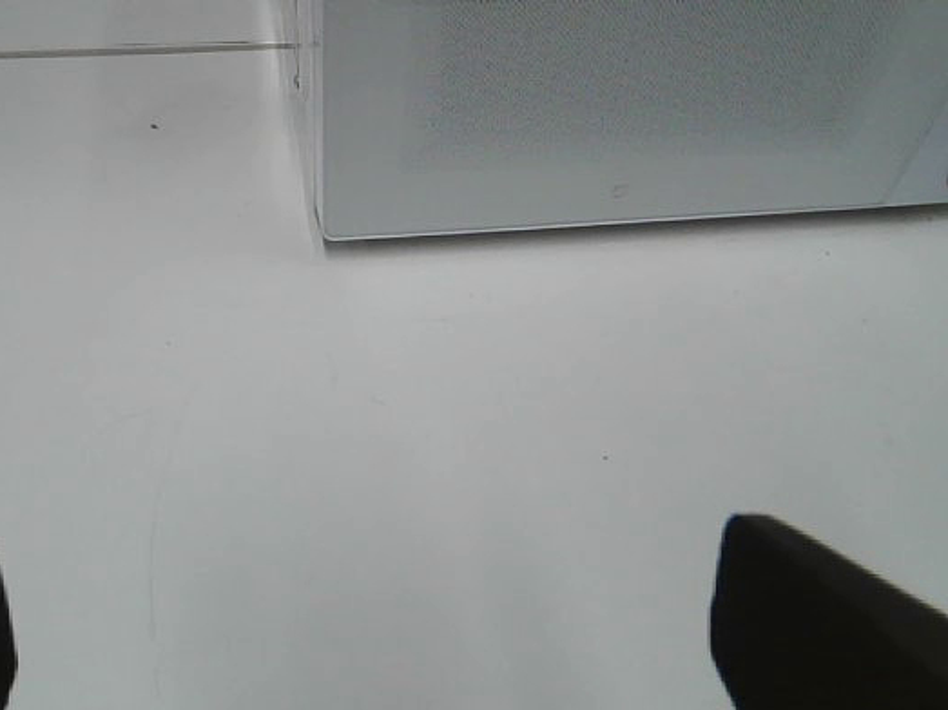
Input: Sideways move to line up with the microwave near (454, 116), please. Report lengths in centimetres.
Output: right by 5.3
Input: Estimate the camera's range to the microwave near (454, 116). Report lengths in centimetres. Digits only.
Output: 47.3
